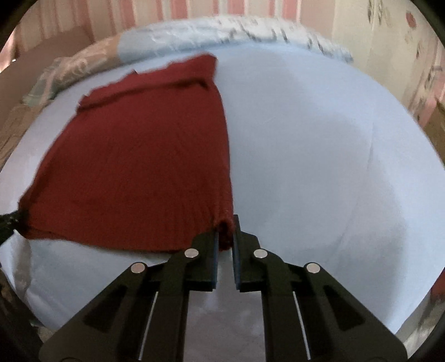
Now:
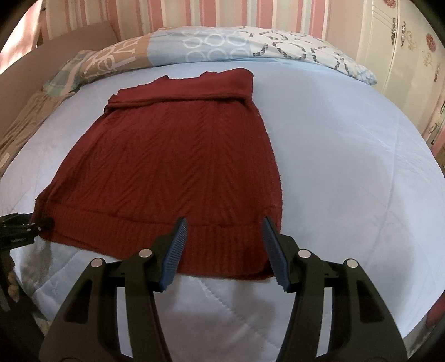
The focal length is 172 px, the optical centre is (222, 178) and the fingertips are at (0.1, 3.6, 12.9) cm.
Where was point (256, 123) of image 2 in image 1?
[215, 102]
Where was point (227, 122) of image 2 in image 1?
[187, 105]
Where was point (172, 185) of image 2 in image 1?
[135, 169]
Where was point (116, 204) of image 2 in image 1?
[82, 193]
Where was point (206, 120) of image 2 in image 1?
[167, 106]
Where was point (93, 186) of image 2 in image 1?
[64, 182]
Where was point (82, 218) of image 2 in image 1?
[55, 212]
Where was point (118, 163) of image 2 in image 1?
[84, 156]
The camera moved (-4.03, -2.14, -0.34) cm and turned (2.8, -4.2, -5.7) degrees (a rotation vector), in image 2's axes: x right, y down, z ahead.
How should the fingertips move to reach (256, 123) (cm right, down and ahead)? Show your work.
In image 1: (215, 102)
Lens distortion: too large to triangulate
Estimated depth: about 29.0 cm
Right of the camera: about 6.1 cm
Down from the camera: about -9.7 cm
From the fingertips = (right, down, depth) - fingertips = (6.1, -9.7, 29.0) - (0.1, 3.6, 12.9) = (6.0, -13.3, 16.1) cm
Would the fingertips close on that exact spot? no
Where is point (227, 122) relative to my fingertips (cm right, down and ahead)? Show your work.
In image 1: (187, 105)
Lens distortion: too large to triangulate
Estimated depth: about 29.4 cm
Right of the camera: about 0.9 cm
Down from the camera: about -9.8 cm
From the fingertips = (right, down, depth) - fingertips = (0.9, -9.8, 29.4) - (0.1, 3.6, 12.9) = (0.8, -13.4, 16.5) cm
Would the fingertips close on that exact spot? no
